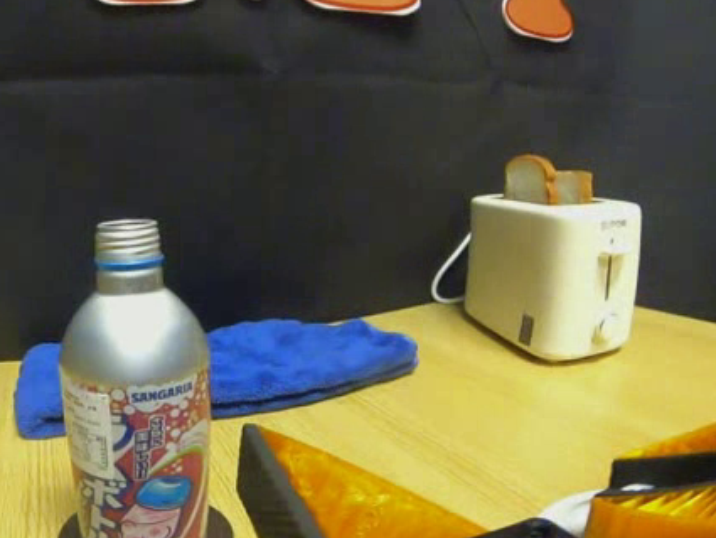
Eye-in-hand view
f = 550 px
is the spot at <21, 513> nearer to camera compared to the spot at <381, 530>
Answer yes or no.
no
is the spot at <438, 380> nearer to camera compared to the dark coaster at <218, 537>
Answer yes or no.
no
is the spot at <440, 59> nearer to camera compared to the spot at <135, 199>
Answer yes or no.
no
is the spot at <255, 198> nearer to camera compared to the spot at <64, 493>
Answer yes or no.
no
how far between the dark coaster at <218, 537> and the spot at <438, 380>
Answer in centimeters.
26.0 cm
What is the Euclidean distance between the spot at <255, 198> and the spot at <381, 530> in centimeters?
42.0 cm
